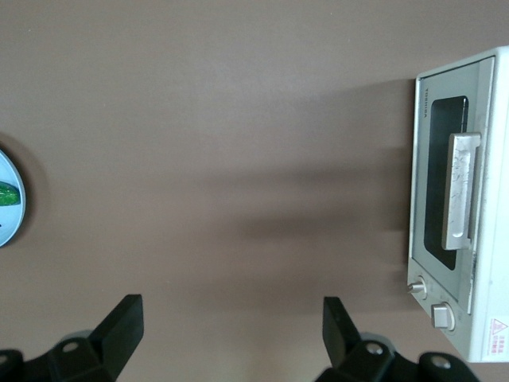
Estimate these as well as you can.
What lateral offset separates the silver bar handle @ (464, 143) from the gripper's fingertips? Round it.

right 23 centimeters

Determine the vertical component, in the gripper camera image, of the silver bar handle's offset from the gripper's pointing line. Round it.

up 8 centimeters

